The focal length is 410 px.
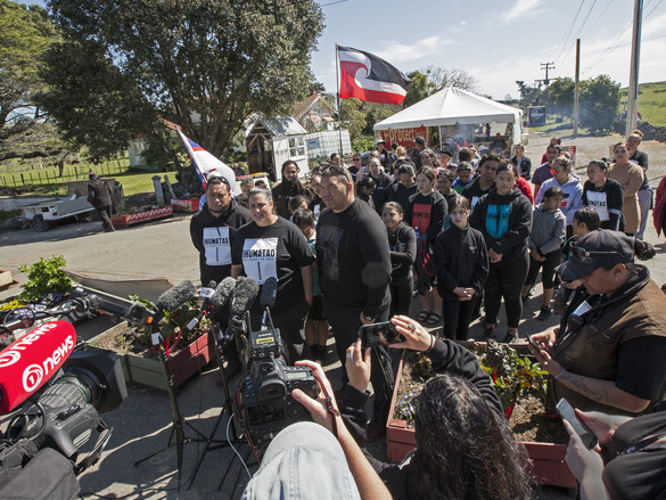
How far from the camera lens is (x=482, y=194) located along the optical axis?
474 cm

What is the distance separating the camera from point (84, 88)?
1353 cm

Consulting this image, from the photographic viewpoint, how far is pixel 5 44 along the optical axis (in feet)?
49.6

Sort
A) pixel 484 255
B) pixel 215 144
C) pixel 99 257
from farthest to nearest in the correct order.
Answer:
pixel 215 144, pixel 99 257, pixel 484 255

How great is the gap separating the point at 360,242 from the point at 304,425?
190 centimetres

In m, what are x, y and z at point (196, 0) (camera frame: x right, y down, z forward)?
(-4.34, -7.98, 12.66)

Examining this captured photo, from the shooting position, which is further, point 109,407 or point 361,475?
point 109,407

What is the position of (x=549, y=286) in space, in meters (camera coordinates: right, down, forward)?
(2.50, 0.41, 4.64)

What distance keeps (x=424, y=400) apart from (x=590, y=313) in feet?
4.49

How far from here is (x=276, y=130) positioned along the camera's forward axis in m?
19.0

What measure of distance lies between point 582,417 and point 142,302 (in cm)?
403

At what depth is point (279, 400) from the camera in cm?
163

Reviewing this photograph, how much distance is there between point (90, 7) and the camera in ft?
42.2

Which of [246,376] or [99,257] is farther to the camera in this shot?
[99,257]

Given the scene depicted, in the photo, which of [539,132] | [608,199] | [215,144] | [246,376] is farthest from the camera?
[539,132]

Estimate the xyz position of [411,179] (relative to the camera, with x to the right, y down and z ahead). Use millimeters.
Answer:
(1058, -954, 5352)

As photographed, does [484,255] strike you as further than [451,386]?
Yes

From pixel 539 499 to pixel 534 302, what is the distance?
3.06 meters

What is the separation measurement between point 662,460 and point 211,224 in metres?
3.62

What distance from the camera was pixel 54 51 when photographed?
13128mm

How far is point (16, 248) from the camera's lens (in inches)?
446

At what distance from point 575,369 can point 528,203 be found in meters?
2.17

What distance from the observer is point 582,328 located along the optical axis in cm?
217
